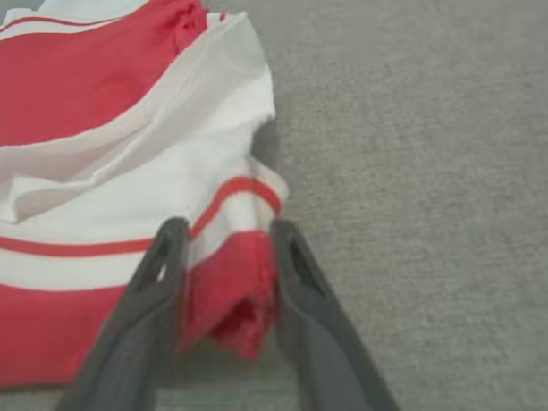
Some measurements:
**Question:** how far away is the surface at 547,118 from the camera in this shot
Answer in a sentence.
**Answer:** I'd estimate 15.3 cm.

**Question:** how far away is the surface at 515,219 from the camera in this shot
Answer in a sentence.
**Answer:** I'd estimate 13.2 cm.

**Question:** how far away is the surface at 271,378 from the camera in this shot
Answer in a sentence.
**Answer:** I'd estimate 11.8 cm.

